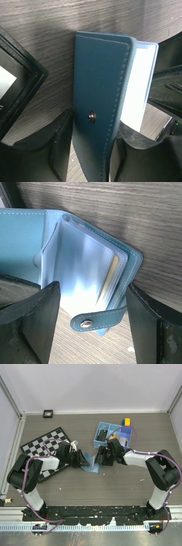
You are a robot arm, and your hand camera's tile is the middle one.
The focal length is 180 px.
<question>Under 69 mm from my fingertips to the snap strap at pixel [98, 319]?</question>
<answer>yep</answer>
